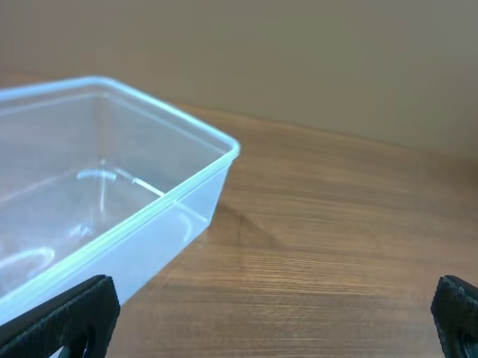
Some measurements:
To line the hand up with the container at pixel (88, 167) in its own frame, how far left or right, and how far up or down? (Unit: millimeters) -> left by 218 millimeters, down by 89 millimeters
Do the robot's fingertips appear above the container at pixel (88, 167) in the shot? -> no
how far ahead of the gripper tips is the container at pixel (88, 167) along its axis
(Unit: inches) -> 10.8 inches
